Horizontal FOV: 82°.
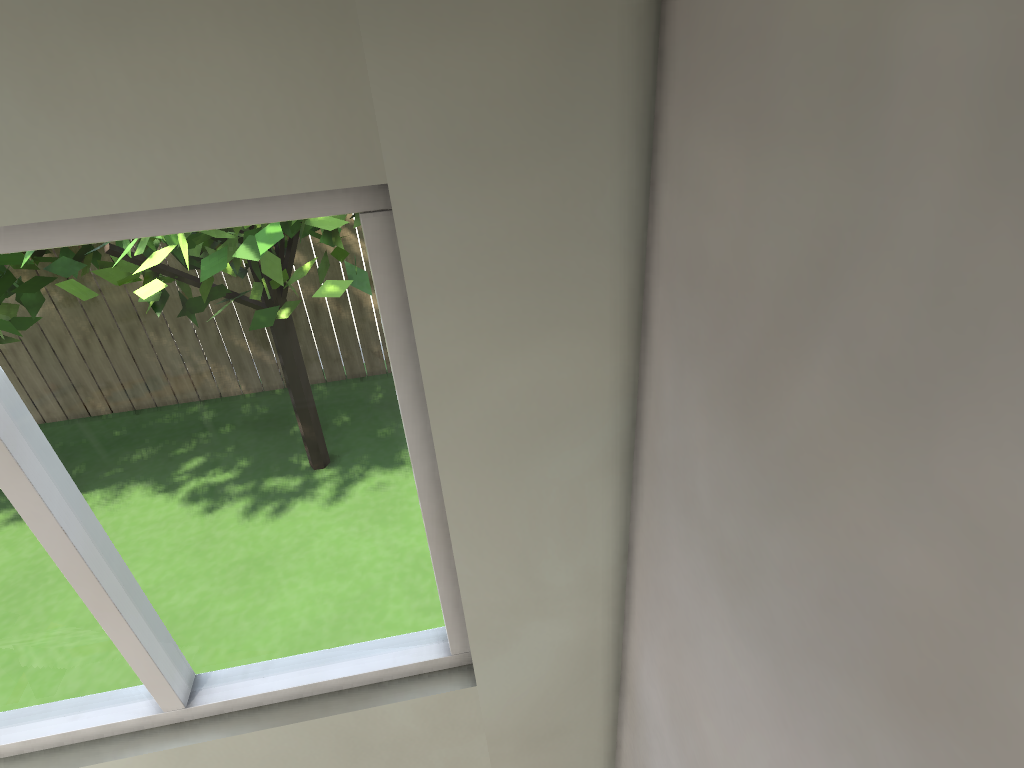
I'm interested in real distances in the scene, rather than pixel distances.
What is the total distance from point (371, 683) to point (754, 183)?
3.161 ft

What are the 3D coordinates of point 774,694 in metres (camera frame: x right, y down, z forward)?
(0.213, 0.252, 0.481)

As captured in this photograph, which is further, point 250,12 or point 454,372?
point 454,372

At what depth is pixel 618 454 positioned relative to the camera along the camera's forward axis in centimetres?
76.2

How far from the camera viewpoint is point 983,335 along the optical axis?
0.814ft

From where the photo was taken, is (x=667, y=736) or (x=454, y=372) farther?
(x=667, y=736)

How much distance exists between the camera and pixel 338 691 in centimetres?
99.3

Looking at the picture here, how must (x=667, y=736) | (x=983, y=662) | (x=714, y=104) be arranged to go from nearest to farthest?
1. (x=983, y=662)
2. (x=714, y=104)
3. (x=667, y=736)

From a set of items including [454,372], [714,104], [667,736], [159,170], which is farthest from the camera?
[667,736]

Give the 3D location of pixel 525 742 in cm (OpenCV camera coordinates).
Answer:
(2.5, 67.3, 111.2)

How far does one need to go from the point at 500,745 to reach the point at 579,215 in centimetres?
98.9

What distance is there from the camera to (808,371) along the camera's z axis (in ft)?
1.219

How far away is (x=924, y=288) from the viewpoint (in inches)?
10.80

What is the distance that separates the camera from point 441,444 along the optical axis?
70.5 centimetres

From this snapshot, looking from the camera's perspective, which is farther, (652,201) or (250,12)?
(652,201)

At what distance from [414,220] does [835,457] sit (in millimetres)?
403

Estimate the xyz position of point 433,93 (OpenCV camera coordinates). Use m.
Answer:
(-0.067, -0.247, 0.504)

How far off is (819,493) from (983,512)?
4.71 inches

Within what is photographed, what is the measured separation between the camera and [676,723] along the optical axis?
2.487 ft

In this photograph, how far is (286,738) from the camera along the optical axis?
972mm

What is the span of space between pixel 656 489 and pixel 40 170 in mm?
666

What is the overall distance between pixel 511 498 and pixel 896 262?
55.8cm

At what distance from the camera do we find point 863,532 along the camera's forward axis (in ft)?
1.124
